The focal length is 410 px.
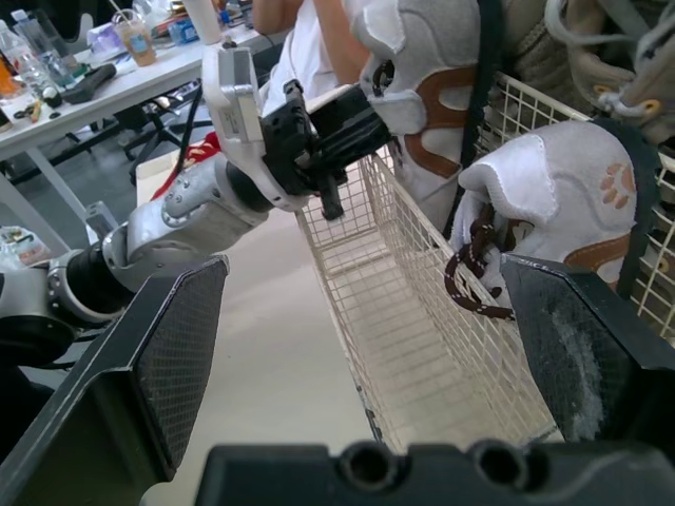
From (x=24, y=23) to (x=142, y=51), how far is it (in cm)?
29.4

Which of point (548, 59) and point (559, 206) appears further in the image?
point (548, 59)

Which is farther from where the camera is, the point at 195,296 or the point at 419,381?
the point at 419,381

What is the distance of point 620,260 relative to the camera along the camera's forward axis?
6.43 inches

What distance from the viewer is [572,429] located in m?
0.07

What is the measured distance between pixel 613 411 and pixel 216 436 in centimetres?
30.4

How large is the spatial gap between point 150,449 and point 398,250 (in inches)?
13.34

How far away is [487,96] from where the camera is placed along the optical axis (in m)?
0.22

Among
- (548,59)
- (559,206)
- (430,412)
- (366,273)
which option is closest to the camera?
(559,206)

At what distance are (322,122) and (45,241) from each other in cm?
133.0

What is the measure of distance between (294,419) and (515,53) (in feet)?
0.91

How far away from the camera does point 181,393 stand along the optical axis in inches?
2.93

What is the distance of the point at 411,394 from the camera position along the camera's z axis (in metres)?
0.30

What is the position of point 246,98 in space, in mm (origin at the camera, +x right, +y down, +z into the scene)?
(-47, -80, 212)

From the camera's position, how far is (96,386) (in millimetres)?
58

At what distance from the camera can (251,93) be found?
0.21 meters

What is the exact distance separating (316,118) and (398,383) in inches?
7.85

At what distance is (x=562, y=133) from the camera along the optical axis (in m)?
0.15

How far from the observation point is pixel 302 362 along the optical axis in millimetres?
343

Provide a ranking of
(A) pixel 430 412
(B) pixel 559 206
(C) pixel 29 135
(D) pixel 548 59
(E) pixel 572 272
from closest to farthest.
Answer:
(E) pixel 572 272 → (B) pixel 559 206 → (D) pixel 548 59 → (A) pixel 430 412 → (C) pixel 29 135

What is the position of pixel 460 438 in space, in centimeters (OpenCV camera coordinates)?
(8.2, 12.3, 27.2)

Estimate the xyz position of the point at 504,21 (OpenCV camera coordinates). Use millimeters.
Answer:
(81, -113, 198)

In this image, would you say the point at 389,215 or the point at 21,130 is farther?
the point at 21,130
